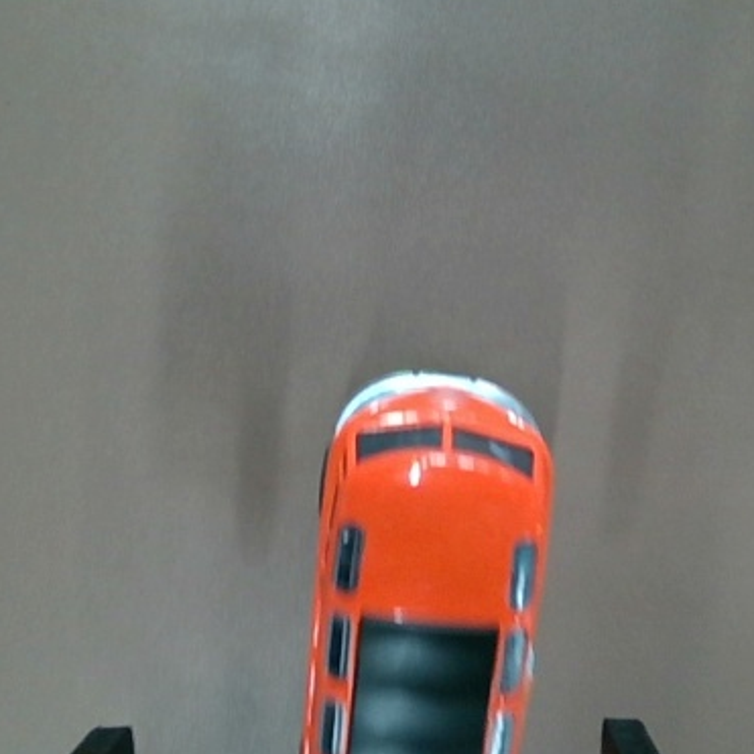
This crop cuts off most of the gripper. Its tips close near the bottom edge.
offset fingertips→the bus at (x=419, y=655), gripper frame, all three axes
Right: 0.010 m, up: 0.023 m and back: 0.012 m
